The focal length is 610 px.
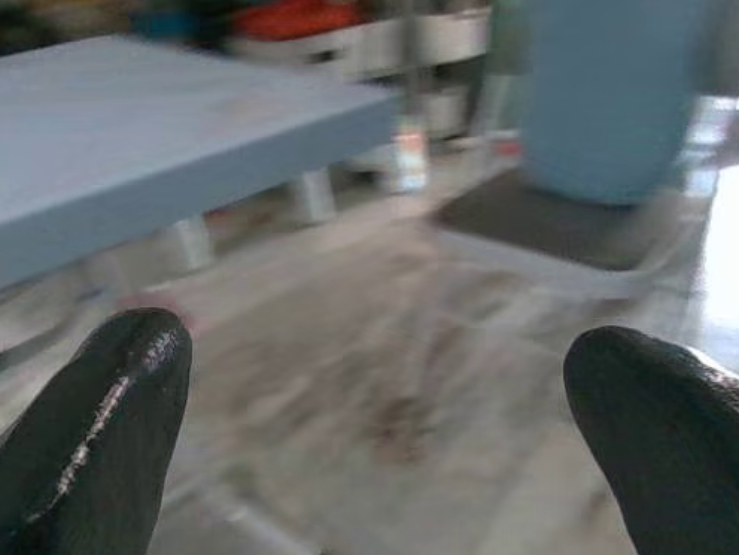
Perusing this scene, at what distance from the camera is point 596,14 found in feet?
3.122

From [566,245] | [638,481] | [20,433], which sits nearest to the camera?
[20,433]

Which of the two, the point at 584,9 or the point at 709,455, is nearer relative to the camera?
the point at 709,455

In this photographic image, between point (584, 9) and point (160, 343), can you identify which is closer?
point (160, 343)

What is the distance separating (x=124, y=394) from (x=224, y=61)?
727 millimetres

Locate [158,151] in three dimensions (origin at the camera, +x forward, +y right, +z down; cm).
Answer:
(45.9, -16.0, -9.5)

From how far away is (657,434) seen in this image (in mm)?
81

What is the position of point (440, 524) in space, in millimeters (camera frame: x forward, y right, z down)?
(955, 114, 395)

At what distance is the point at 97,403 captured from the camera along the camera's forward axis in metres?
0.069

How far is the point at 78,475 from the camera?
6.1 cm

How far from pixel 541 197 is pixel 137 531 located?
3.300 ft

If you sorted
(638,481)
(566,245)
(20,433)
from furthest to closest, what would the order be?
(566,245), (638,481), (20,433)

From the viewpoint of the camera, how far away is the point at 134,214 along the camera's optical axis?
41.7 cm

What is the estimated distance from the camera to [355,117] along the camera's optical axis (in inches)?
19.99

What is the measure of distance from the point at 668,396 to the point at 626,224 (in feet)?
3.006

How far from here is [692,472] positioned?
73mm

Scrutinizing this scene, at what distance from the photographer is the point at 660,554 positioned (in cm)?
7.8

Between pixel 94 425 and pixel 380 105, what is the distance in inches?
19.02

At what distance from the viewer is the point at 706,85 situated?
931 mm

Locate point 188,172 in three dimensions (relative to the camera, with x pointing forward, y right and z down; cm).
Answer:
(43.5, -13.0, -7.5)

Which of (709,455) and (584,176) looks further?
(584,176)

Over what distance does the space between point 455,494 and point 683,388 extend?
99.4 cm

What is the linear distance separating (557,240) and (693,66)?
1.055 feet
